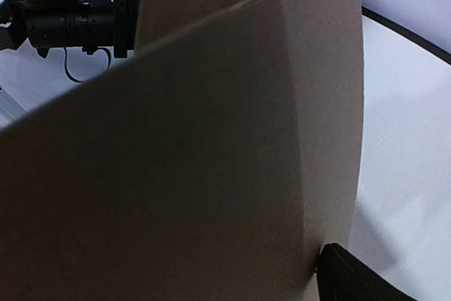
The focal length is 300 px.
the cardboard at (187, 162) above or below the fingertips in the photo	Above.
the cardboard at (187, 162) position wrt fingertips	Left 0.00m, up 0.06m, back 0.02m.
